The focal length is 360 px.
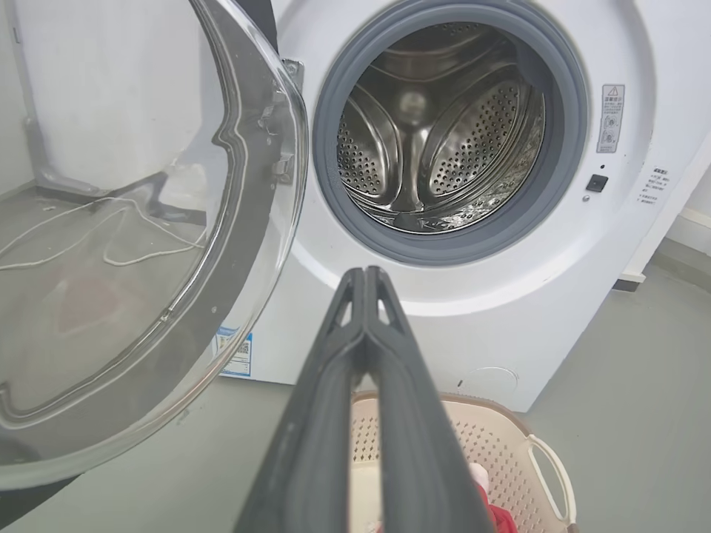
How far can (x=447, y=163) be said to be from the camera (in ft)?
2.694

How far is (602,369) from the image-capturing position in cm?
89.4

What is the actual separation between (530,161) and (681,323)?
1.077 m

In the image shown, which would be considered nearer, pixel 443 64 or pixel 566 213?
pixel 566 213

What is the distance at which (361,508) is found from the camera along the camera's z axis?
532 millimetres

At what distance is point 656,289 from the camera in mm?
1299

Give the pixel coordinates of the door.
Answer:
(86, 243)

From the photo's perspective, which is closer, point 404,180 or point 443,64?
point 443,64

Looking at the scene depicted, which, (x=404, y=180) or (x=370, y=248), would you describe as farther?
(x=404, y=180)

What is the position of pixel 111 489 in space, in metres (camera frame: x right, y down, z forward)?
(-0.349, 0.320, 0.533)

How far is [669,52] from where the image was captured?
36.7 centimetres

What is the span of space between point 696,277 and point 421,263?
5.507 feet

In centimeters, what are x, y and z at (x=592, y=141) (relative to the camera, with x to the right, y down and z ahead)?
(30.0, -15.9, 44.1)

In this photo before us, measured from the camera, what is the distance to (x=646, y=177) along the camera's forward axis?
0.443 meters

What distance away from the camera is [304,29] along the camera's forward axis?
394 millimetres

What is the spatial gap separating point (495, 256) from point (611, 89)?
0.255 m

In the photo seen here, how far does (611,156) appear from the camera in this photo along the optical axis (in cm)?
45.1

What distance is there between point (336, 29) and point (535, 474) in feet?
2.035
